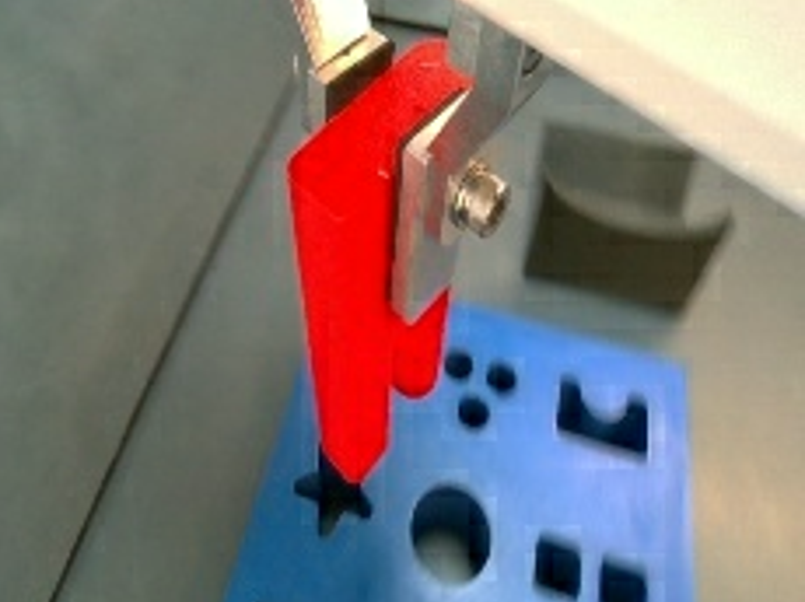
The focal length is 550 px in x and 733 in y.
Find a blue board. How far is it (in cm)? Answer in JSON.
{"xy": [519, 568], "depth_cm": 28.4}
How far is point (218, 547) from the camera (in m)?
0.349
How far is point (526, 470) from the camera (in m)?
0.307
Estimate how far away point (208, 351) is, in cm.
41.7
